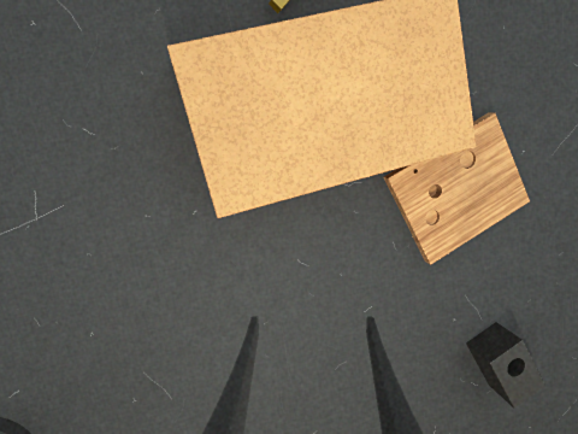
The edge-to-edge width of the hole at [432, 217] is 1.6 centimetres.
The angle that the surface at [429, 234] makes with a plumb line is 90°.
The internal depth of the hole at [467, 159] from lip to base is 0.4 centimetres.
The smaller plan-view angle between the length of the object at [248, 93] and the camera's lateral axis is 14°.
